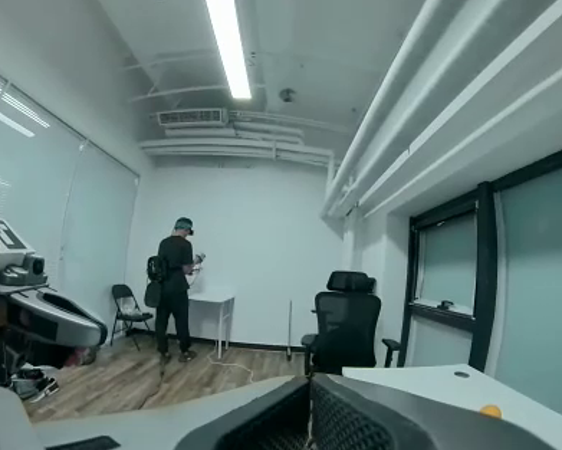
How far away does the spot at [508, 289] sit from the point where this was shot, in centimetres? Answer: 82.0cm
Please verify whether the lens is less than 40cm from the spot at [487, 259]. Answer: No
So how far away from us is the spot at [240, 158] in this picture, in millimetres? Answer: 3486mm
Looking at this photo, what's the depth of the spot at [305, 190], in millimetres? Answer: 3356mm
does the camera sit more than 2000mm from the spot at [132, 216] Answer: Yes
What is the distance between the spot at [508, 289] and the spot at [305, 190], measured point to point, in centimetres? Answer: 283.6cm
